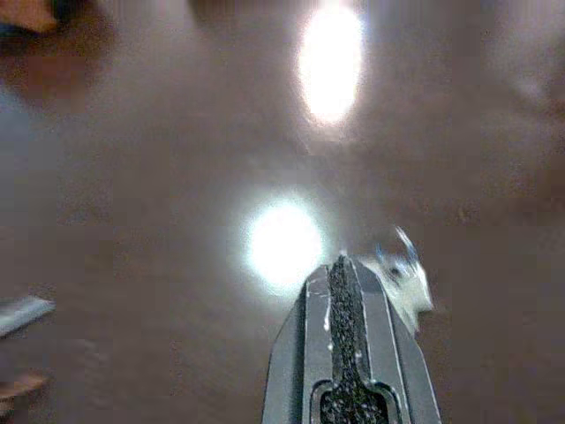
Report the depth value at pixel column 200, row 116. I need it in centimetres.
20.4 cm
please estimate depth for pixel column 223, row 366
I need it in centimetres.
12.0 cm
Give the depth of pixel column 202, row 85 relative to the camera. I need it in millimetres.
223 mm
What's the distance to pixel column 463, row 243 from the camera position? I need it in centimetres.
14.6 cm
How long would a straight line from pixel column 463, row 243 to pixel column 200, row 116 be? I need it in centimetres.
14.9 cm
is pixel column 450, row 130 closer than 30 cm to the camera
yes
